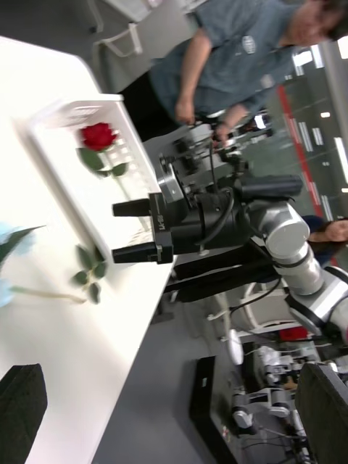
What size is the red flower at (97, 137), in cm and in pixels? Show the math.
Real span: about 8.2 cm
Edge pixels: (83, 141), (114, 133)
Span in the image = sqrt((114 - 83)^2 + (141 - 133)^2) = 32 px
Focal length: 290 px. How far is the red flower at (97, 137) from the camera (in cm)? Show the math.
Distance = focal length * real span / span in the image = 290 * 8.2 / 32 = 74.3 cm
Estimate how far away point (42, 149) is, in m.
0.550
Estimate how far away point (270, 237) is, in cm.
38.9
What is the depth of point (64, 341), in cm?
48.8
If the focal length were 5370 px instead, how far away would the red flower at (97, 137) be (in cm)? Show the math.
Distance = focal length * real span / span in the image = 5370 * 8.2 / 32 = 1376.1 cm
